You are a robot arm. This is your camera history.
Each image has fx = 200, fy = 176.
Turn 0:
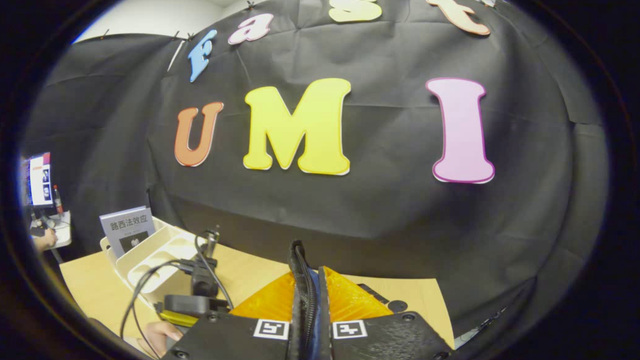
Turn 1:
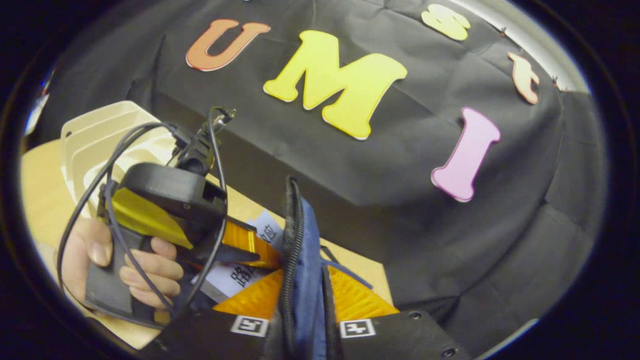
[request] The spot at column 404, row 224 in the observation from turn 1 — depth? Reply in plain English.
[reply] 57 cm, roughly.
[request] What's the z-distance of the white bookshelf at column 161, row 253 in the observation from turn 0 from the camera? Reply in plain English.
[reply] 32 cm, roughly.
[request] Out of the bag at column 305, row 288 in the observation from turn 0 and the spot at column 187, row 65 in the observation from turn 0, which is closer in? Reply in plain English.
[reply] The bag at column 305, row 288 in the observation from turn 0, it seems.
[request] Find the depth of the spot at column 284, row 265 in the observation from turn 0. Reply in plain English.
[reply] I'd say 61 cm.
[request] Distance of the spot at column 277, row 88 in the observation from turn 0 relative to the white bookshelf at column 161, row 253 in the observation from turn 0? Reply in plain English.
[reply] 62 cm or so.
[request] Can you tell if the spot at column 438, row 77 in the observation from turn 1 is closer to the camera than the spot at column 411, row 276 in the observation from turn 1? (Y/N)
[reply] Y
